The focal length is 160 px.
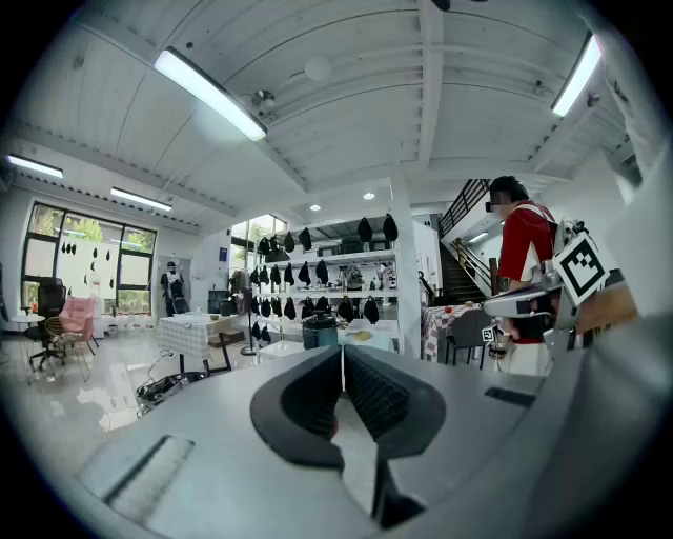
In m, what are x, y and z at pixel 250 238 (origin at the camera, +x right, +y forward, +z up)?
(-3.242, 5.361, 1.082)

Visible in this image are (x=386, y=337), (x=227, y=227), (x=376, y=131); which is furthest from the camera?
(x=227, y=227)

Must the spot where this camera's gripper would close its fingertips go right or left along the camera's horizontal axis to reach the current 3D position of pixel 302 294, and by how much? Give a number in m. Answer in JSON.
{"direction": "left", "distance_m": 0.447}

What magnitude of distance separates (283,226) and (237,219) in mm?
3192

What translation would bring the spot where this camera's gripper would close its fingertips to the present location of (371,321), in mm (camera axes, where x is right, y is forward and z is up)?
(324, 1433, -492)

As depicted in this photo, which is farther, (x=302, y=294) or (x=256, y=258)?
(x=256, y=258)

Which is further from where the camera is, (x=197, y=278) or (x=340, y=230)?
(x=197, y=278)

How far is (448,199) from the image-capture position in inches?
192.52

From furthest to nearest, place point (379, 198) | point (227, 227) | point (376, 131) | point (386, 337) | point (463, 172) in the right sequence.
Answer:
1. point (379, 198)
2. point (227, 227)
3. point (463, 172)
4. point (376, 131)
5. point (386, 337)

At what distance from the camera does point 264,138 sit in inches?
61.44

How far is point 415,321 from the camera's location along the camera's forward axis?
71.53 inches

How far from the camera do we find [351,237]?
1925 mm

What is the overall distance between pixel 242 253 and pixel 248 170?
12.792ft

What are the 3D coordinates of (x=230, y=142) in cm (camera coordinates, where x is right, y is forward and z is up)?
(-137.1, 146.9, 159.0)

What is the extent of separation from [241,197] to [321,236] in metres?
1.979

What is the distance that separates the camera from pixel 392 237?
1.541 m

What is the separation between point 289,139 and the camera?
1.643m

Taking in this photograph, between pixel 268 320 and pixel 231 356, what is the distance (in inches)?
41.39

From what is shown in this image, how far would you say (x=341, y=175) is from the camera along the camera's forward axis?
2410 mm

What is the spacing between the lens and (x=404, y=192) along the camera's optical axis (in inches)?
79.02

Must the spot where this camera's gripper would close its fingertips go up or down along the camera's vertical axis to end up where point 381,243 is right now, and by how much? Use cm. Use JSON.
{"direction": "up", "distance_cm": 33.3}

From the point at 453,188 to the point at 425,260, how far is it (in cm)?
288.5

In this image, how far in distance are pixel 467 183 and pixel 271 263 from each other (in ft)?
18.805

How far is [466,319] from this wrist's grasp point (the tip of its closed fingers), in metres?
1.778

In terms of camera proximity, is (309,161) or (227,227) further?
(227,227)

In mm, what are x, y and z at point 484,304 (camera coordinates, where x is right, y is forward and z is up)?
(1609, 1375, -410)

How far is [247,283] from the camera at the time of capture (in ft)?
8.271
